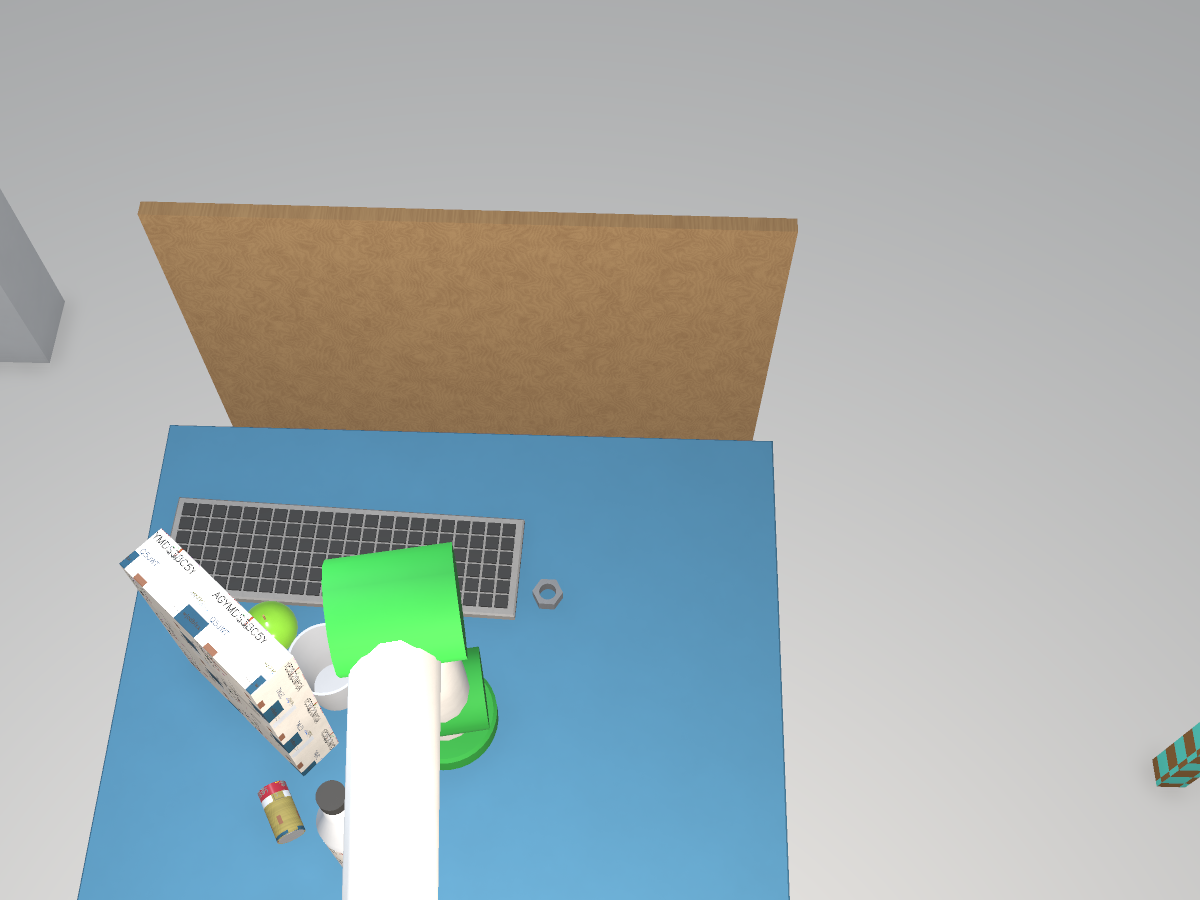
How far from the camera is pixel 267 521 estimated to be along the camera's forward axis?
1747 mm

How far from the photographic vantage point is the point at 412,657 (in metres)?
1.06

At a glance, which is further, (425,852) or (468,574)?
(468,574)

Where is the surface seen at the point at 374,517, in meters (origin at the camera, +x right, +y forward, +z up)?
(-0.280, 1.747, -0.084)

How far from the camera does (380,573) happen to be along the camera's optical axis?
1062 mm

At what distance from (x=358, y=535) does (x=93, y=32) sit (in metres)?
1.91

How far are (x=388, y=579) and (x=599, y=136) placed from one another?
6.842 ft

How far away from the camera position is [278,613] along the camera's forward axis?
1645 mm

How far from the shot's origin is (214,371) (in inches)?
80.01

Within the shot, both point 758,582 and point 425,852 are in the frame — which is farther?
point 758,582

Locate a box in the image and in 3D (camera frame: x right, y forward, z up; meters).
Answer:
(232,650), at (-0.358, 1.374, -0.195)

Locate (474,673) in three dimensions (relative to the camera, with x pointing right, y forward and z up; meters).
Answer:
(-0.136, 1.526, -0.242)

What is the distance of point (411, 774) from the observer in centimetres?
103.6

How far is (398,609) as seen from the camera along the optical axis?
105.1 cm

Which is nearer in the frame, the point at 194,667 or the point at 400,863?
the point at 400,863

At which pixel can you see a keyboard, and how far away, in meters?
[308, 535], 1.735 meters

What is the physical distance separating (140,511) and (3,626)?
0.30 m

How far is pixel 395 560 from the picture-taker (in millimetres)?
1074

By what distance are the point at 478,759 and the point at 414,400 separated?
2.134 feet
